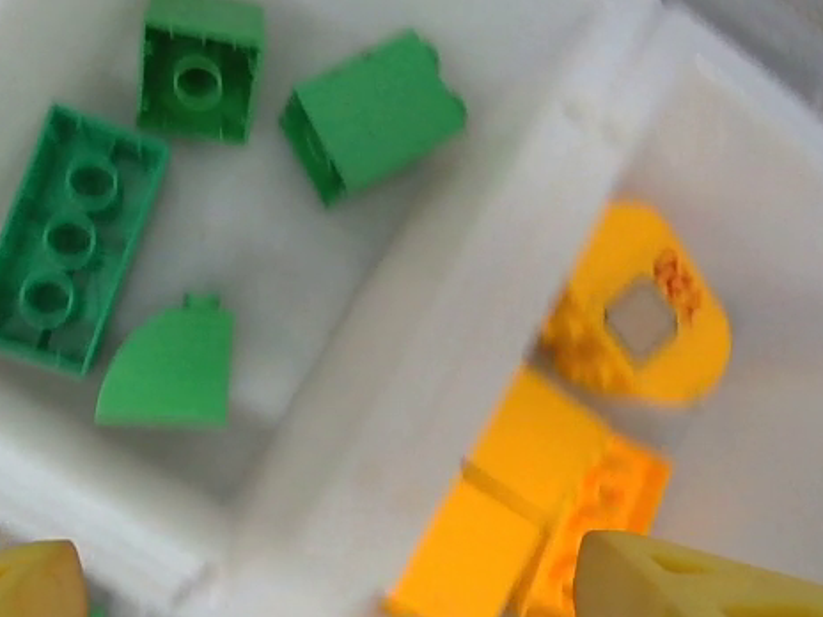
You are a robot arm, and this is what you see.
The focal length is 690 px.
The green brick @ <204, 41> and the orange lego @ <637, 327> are fourteen centimetres apart.
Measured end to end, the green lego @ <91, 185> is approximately six centimetres.
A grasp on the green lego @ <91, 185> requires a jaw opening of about three centimetres.
